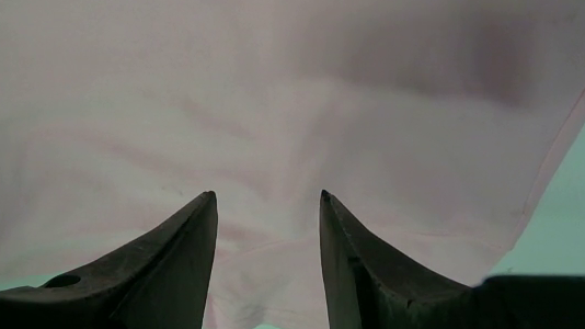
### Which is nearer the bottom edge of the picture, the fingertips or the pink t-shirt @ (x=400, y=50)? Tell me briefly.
The fingertips are closer to the bottom edge than the pink t-shirt @ (x=400, y=50).

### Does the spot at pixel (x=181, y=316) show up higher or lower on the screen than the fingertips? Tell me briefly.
The spot at pixel (x=181, y=316) is lower in the image.

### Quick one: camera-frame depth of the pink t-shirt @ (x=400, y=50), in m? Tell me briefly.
0.190 m or so.

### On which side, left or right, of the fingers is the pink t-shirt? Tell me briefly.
Right!

